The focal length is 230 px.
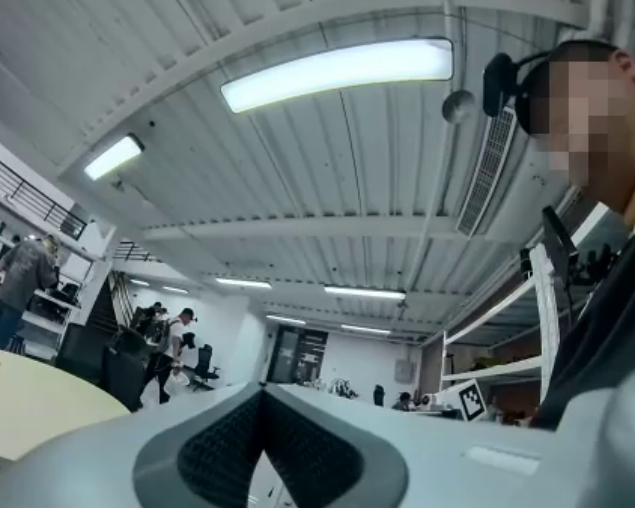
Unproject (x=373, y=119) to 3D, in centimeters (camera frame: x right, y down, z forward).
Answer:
(44.2, -97.4, 157.9)

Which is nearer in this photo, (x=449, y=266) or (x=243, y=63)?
(x=243, y=63)

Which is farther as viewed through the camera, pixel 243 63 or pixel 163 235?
pixel 163 235

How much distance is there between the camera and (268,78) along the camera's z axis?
1.052 m

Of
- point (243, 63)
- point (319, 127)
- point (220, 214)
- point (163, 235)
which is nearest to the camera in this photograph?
point (243, 63)

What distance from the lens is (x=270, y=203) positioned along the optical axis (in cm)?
260.6

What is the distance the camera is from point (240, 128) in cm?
173.5

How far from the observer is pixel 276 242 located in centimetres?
337.2

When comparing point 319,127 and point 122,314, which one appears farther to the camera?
point 122,314

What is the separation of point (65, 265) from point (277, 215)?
8590 mm

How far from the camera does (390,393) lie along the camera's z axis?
16.907 feet

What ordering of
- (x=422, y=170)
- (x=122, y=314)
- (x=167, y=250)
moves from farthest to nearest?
(x=122, y=314), (x=167, y=250), (x=422, y=170)

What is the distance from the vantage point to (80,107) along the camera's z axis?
131.4 centimetres

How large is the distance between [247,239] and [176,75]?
8.312ft

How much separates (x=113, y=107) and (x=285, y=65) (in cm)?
183.7

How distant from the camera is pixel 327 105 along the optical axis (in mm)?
1521

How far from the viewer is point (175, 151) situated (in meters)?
1.969

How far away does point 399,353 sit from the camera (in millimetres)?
5576

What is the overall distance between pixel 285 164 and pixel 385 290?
7.373 ft

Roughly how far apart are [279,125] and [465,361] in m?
4.873

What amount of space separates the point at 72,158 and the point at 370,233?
12.298ft

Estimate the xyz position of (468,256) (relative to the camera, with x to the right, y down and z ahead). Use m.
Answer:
(1.978, 0.006, 2.850)

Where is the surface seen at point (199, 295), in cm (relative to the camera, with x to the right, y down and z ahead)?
(-312.2, 110.4, 543.7)
